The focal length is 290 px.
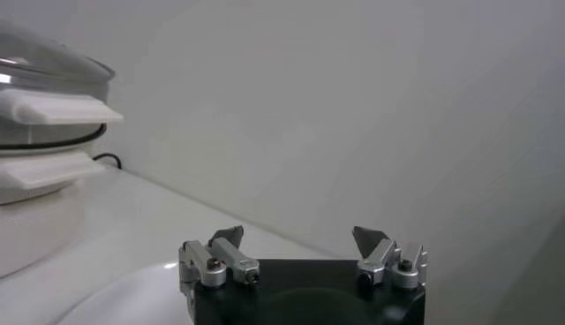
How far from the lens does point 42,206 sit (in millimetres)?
297

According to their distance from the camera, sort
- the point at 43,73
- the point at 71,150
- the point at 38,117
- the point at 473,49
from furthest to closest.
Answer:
the point at 473,49, the point at 71,150, the point at 43,73, the point at 38,117

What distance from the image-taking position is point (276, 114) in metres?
0.547

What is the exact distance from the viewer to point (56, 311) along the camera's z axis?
0.939 ft

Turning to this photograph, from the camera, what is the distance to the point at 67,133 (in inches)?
11.46

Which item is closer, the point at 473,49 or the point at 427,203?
the point at 473,49

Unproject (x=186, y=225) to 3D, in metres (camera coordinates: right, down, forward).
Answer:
(-0.174, 0.108, 0.506)

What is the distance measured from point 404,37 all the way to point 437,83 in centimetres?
9.5

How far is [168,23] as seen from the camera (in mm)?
553

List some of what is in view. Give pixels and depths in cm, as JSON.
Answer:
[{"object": "covered steamer", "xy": [43, 106], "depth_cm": 22.7}]

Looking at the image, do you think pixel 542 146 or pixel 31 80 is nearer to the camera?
pixel 31 80

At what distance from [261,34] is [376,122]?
10.33 inches

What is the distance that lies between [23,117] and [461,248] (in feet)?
2.101

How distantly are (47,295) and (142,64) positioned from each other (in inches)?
17.22

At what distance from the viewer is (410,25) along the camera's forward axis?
0.475 metres

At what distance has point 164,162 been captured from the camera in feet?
1.989

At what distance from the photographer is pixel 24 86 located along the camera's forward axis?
0.232 m

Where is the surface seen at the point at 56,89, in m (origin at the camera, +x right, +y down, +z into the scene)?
(-0.204, -0.066, 0.255)
